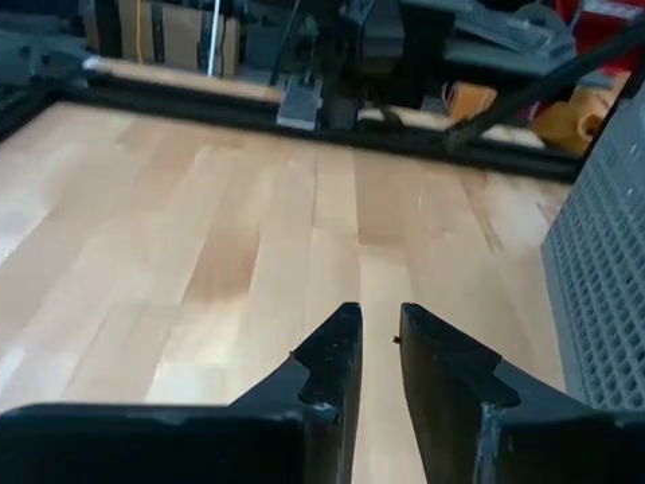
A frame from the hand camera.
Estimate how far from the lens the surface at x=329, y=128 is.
57.6 cm.
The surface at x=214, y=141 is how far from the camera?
53.6 cm.
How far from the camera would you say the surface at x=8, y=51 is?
273.3 cm.
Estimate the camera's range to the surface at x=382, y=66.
51.7 cm.
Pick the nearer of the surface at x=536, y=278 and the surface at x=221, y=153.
The surface at x=536, y=278.
